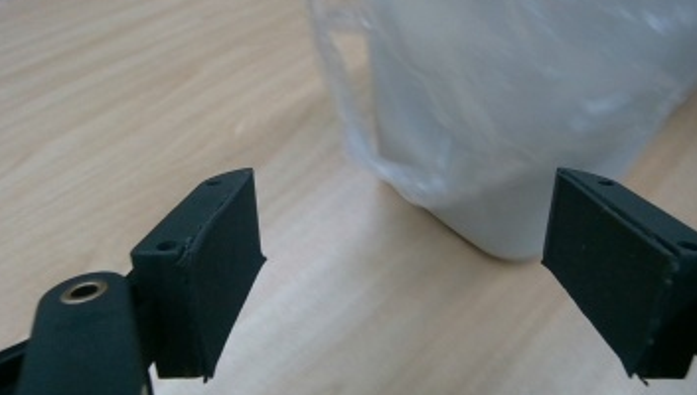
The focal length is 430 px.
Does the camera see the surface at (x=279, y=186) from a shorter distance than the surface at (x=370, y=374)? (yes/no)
No.
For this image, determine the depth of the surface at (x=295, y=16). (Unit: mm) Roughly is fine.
347
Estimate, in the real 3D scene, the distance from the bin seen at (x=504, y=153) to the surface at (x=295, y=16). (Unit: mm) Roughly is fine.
257
